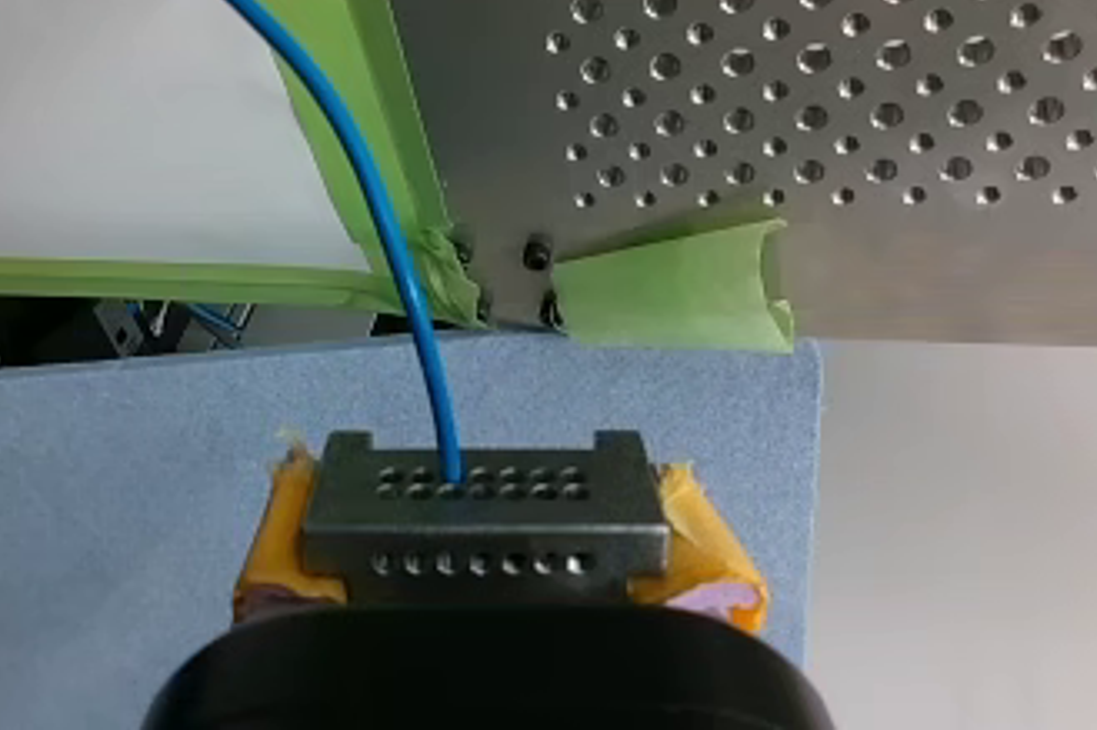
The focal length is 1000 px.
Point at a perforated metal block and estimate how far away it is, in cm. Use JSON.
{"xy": [535, 535], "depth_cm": 10.9}
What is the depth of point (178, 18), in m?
0.318
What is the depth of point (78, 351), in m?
0.881
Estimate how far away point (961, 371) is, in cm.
57.8
